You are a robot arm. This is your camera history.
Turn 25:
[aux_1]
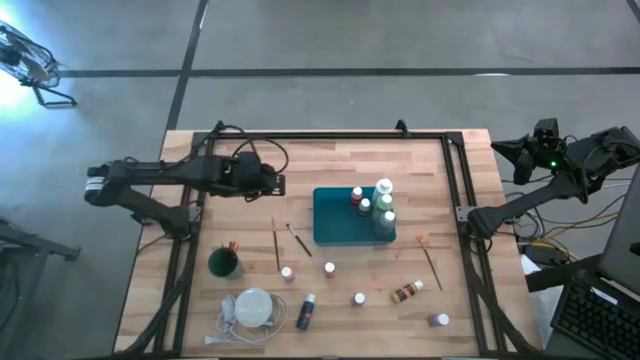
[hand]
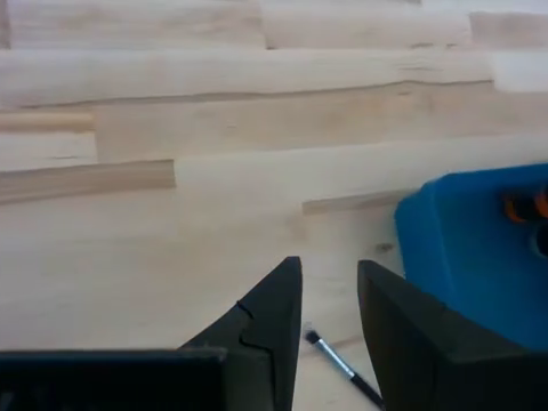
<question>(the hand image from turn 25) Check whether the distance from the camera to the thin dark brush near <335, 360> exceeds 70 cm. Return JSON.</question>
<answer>{"result": false}</answer>
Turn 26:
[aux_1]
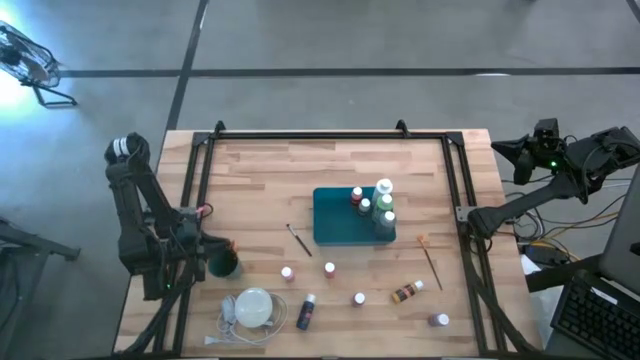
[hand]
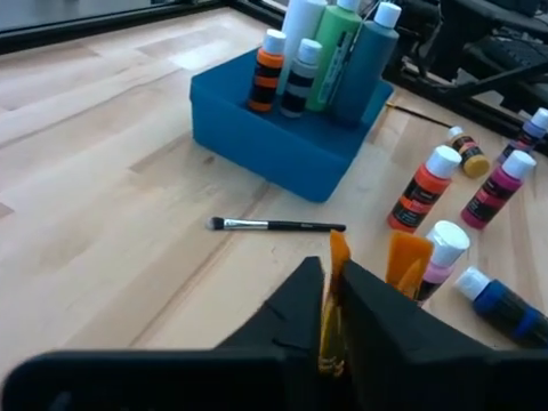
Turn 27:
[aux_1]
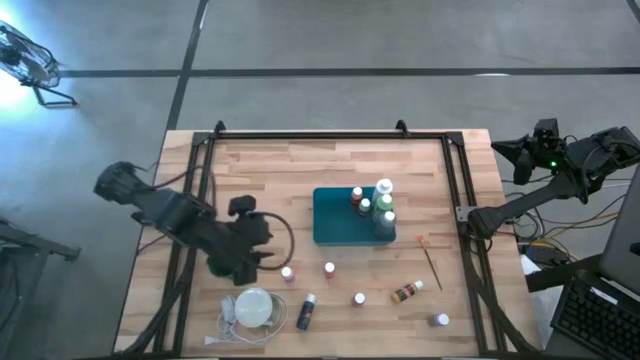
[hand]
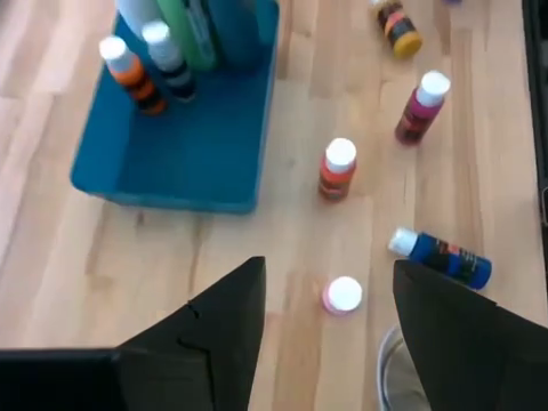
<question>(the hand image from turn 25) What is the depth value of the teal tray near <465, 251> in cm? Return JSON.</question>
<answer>{"result_cm": 32.6}</answer>
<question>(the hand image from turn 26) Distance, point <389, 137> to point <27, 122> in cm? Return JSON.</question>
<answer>{"result_cm": 45.1}</answer>
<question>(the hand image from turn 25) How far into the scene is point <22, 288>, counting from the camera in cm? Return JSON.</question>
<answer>{"result_cm": 25.6}</answer>
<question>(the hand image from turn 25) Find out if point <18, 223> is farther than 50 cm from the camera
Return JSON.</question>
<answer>{"result": false}</answer>
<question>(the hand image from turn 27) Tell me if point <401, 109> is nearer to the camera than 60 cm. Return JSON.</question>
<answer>{"result": true}</answer>
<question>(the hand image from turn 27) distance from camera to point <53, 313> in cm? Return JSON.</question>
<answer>{"result_cm": 40.0}</answer>
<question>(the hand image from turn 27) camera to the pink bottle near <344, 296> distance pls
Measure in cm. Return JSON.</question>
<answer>{"result_cm": 28.8}</answer>
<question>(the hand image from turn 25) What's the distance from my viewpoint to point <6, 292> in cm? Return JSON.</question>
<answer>{"result_cm": 25.4}</answer>
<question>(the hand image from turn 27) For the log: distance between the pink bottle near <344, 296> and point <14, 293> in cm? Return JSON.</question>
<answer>{"result_cm": 35.6}</answer>
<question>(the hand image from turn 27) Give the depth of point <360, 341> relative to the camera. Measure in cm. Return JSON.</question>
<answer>{"result_cm": 36.9}</answer>
